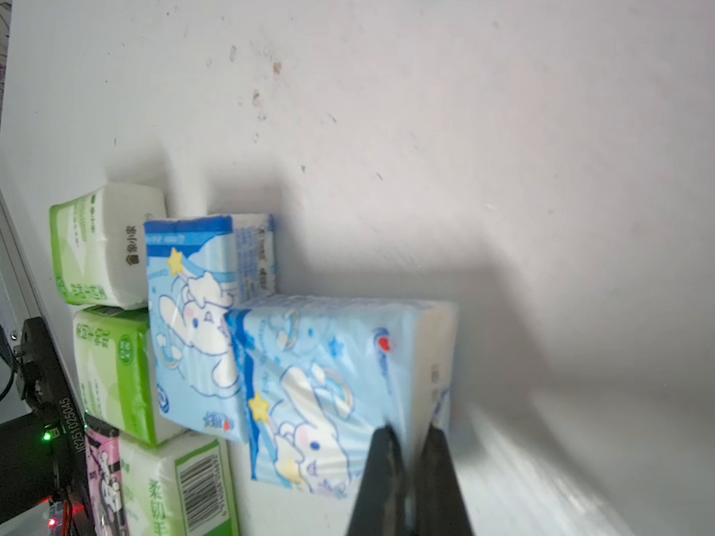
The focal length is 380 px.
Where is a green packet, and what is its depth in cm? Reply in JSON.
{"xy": [178, 483], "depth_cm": 15.9}
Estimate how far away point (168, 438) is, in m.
0.168
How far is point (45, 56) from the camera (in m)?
0.256
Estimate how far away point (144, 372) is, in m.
0.162
